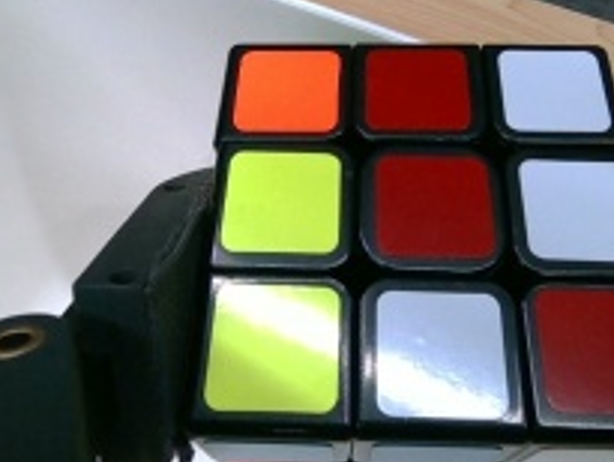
<question>Say the depth of the scrambled multicoloured puzzle cube seen at column 432, row 232. Answer in inches. Tell me briefly.</question>
<answer>3.4 inches.</answer>
<question>Between the spot at pixel column 118, row 64 and the spot at pixel column 438, row 316, what's closest to the camera? Tell me briefly.</question>
<answer>The spot at pixel column 438, row 316.</answer>
<question>Estimate the depth separation of the spot at pixel column 304, row 121 relative to the spot at pixel column 106, row 376. Answer in inches. Tell me briefly.</question>
<answer>Close to 0.9 inches.</answer>
<question>How far is the spot at pixel column 366, row 124 from where the picture was taken (inches)? Tell me briefly.</question>
<answer>Approximately 3.7 inches.</answer>
<question>How far is the spot at pixel column 175, row 253 away from the scrambled multicoloured puzzle cube seen at column 432, row 232 (inches)? Tell me briefly.</question>
<answer>Just about 1.3 inches.</answer>
